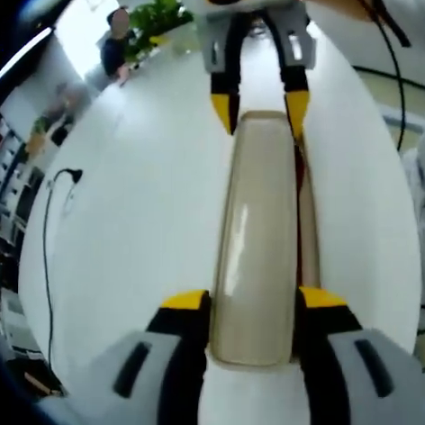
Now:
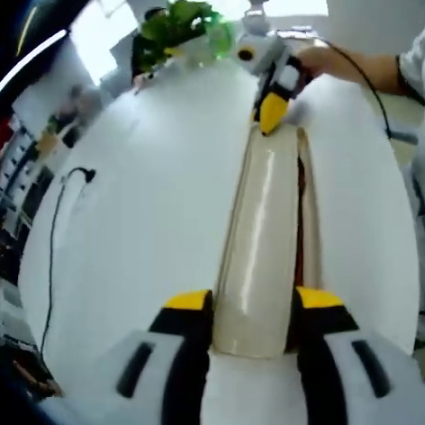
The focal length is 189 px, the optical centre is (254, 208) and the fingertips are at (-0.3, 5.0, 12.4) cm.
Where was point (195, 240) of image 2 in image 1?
[184, 242]
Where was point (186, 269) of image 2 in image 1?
[178, 271]
